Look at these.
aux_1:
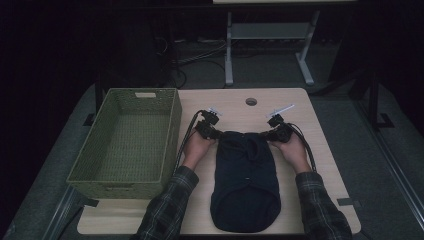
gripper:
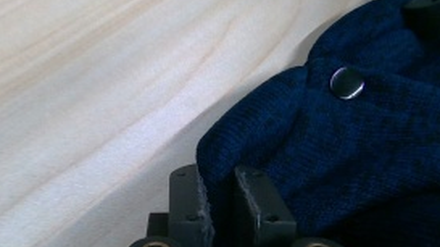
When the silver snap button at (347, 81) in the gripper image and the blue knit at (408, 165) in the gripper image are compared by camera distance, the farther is the silver snap button.
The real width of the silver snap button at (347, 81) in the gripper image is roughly 1.1 centimetres.
